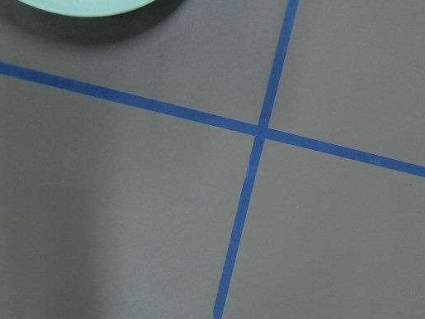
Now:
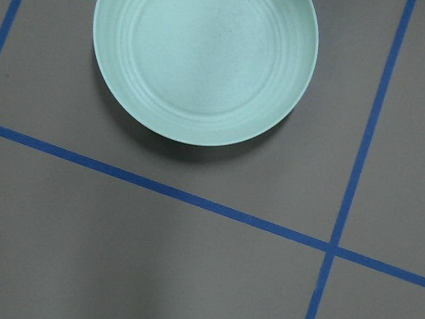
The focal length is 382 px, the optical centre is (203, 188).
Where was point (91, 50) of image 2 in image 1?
out of view
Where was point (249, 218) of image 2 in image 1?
[165, 106]
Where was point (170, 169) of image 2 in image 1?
[64, 57]
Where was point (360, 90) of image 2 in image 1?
out of view
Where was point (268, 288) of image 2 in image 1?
[195, 182]
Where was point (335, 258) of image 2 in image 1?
[266, 141]
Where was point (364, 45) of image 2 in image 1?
out of view
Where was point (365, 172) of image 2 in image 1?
[293, 40]
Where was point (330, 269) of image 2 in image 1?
[262, 154]
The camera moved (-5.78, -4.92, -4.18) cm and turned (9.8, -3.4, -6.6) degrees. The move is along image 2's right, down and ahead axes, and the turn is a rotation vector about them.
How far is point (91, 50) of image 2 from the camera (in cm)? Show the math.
Same point in image 1: out of view, so can't triangulate
Estimated depth: about 41.1 cm
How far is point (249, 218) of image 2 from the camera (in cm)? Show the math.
Same point in image 1: (165, 106)
Lens distortion: small
With the camera's turn undone = (165, 106) rotated by (-9.8, 3.4, 6.6) degrees = (194, 170)
Parallax in x = 194 - 249 = -55 px
Pixels from centre = 194 - 203 = -9 px
Depth = (focal length * move right - pixels from centre * move ahead) / parallax = (382 * (-5.78) - (-9) * (-4.18)) / (-55) = (-2207.96 - 37.62) / (-55) = -2245.58 / (-55) = 40.8 cm
